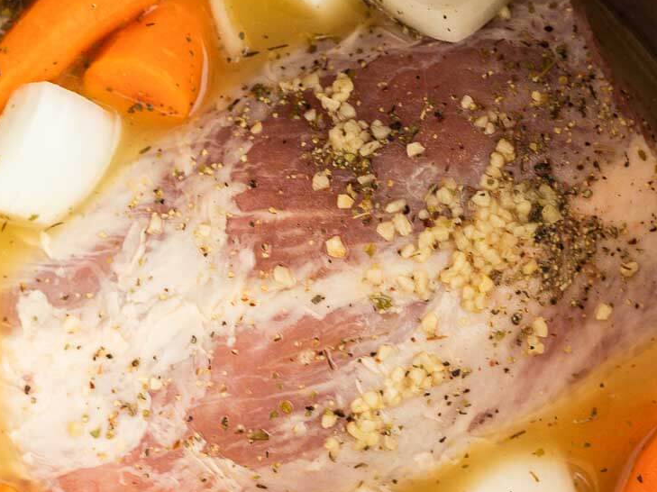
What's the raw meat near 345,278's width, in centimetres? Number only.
9.8
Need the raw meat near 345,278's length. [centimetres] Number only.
16.5
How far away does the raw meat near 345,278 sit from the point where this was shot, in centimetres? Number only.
37.4
